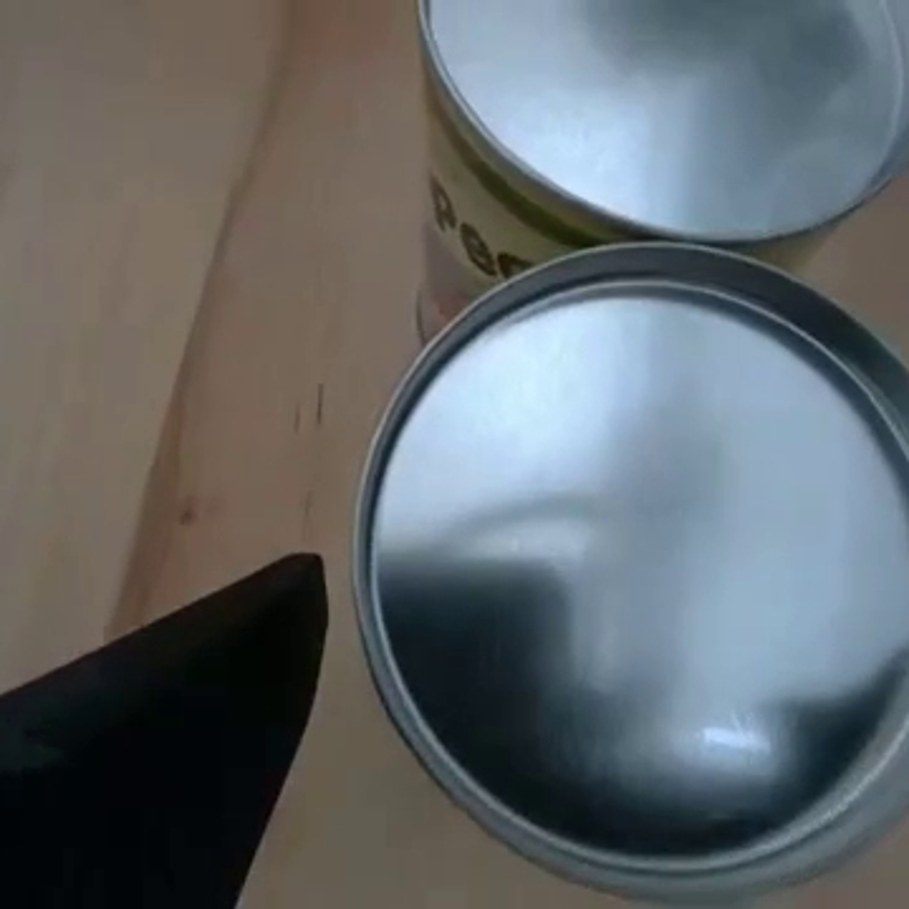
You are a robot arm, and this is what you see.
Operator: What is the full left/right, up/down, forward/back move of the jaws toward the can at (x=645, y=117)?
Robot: 0.1 centimeters to the right, 6.1 centimeters up and 1.1 centimeters forward
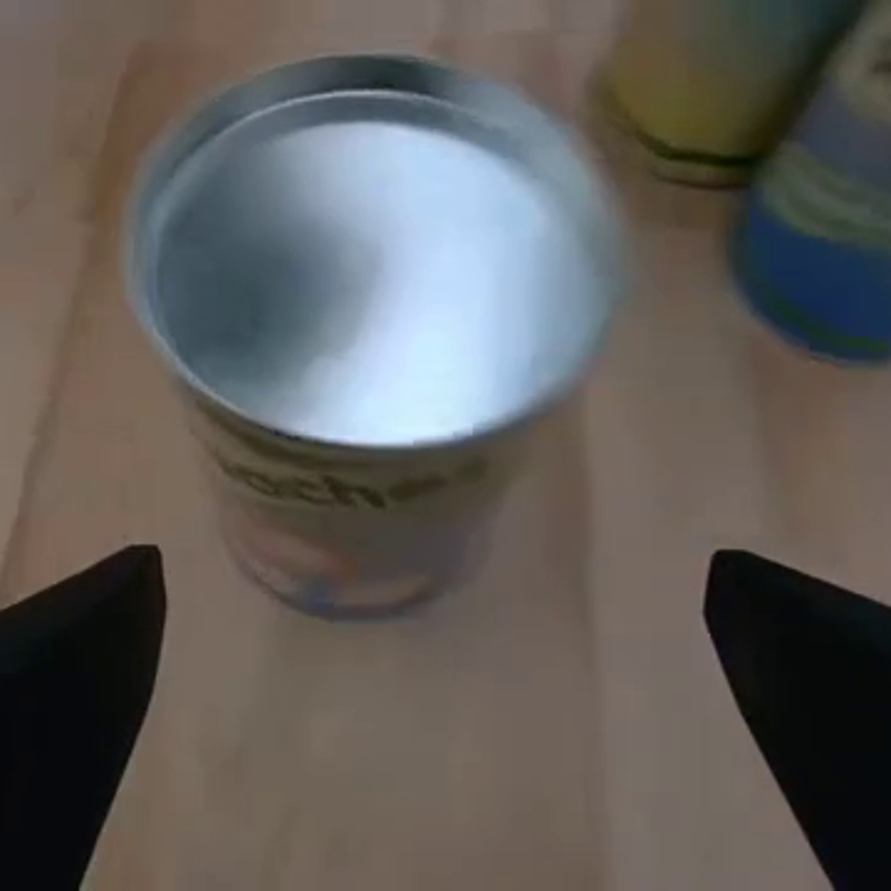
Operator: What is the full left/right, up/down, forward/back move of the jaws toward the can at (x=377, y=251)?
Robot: 1.0 centimeters to the left, 4.4 centimeters up and 1.7 centimeters forward
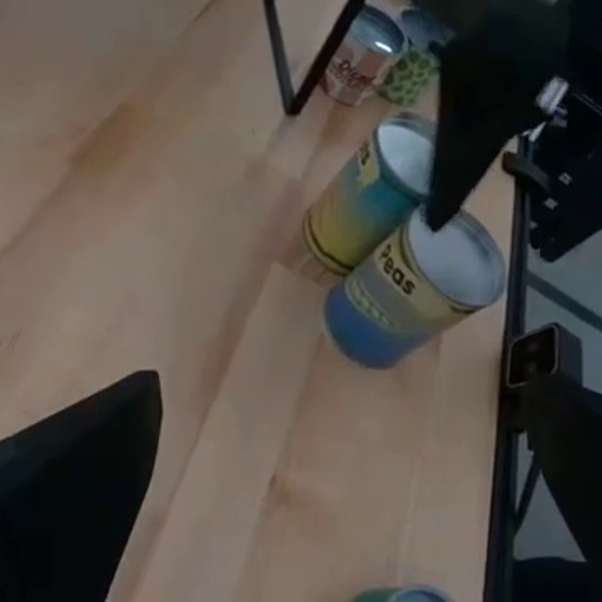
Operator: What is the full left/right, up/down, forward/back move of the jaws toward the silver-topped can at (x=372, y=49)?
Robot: 4.4 centimeters to the right, 10.2 centimeters up and 38.3 centimeters forward
